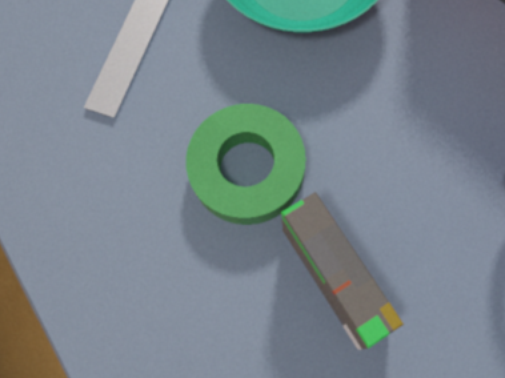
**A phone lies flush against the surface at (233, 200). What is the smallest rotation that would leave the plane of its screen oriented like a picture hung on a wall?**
90 degrees.

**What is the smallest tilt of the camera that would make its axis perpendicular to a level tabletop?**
15 degrees.

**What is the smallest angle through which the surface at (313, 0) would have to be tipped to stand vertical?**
90 degrees.

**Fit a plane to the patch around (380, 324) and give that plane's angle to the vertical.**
90 degrees.

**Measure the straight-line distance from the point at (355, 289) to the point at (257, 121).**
4.4 inches.

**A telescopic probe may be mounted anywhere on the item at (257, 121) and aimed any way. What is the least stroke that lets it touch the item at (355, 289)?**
0.3 inches.

